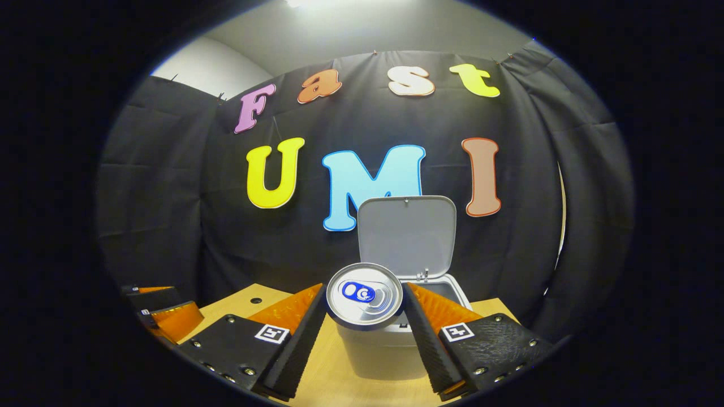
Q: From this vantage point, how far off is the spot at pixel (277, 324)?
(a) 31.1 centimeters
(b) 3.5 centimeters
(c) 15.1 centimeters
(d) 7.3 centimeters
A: (d) 7.3 centimeters
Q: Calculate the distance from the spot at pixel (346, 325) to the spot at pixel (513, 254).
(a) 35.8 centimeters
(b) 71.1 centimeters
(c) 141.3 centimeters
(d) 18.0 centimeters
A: (b) 71.1 centimeters
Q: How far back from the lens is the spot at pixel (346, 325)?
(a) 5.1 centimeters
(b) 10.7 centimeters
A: (b) 10.7 centimeters
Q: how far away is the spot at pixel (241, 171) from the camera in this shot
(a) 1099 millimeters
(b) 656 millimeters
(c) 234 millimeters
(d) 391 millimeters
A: (b) 656 millimeters
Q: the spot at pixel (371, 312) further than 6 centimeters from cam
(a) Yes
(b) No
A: (a) Yes
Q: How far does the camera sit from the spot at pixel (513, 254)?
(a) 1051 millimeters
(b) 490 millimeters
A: (b) 490 millimeters
